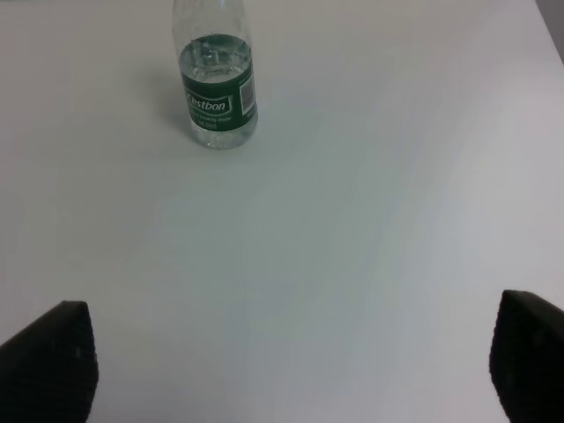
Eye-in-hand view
[request] The bottle at pixel 217,88 sideways from the fingers: how far?
[reply] Left by 5.2 cm.
[request] Estimate how much forward motion is left before the fingertips draw level with the bottle at pixel 217,88.
[reply] 32.1 cm.
